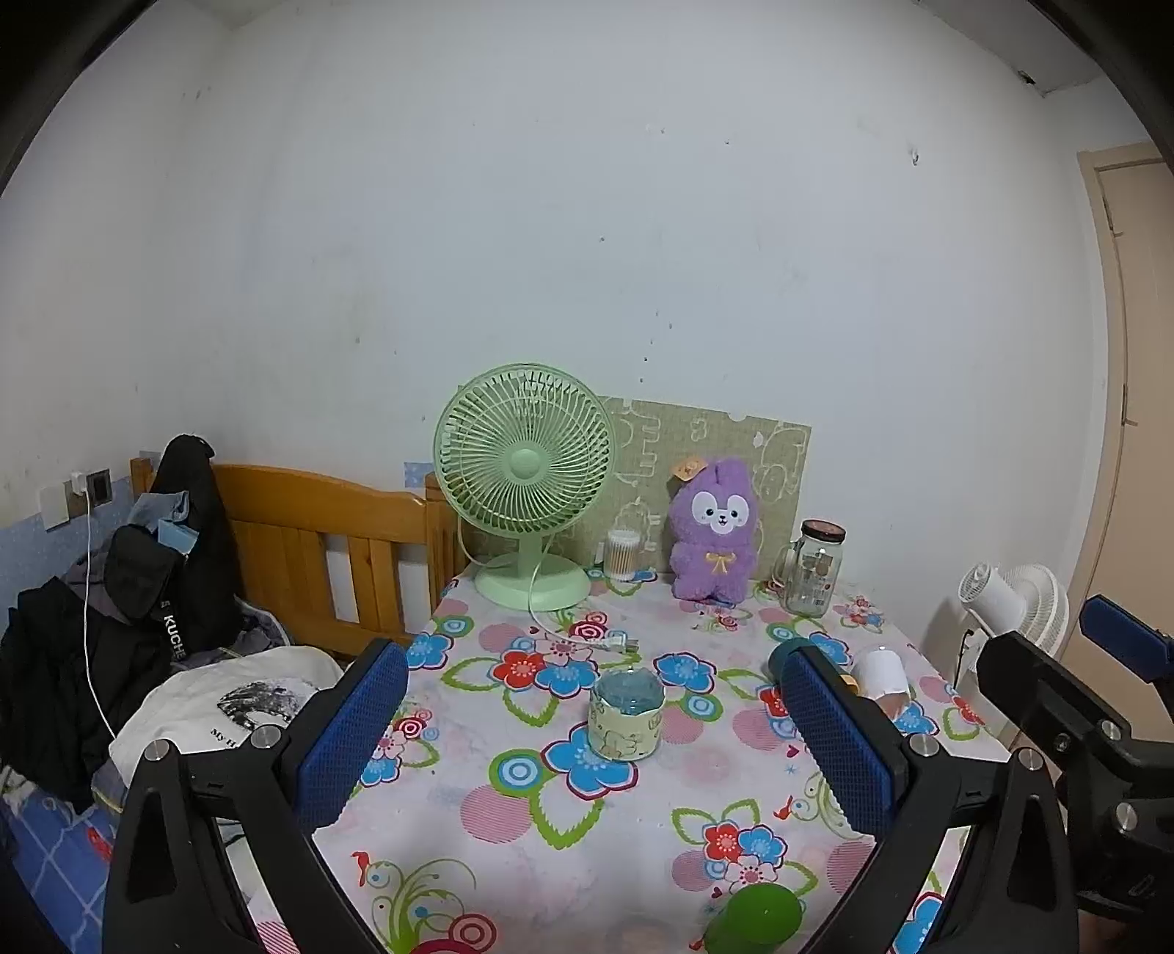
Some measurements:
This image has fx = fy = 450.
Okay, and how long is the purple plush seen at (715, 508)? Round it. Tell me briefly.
Probably 21 centimetres.
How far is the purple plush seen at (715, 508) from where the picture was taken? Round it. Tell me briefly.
66 centimetres or so.
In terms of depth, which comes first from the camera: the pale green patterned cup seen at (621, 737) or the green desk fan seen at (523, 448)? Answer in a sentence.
The pale green patterned cup sits closer.
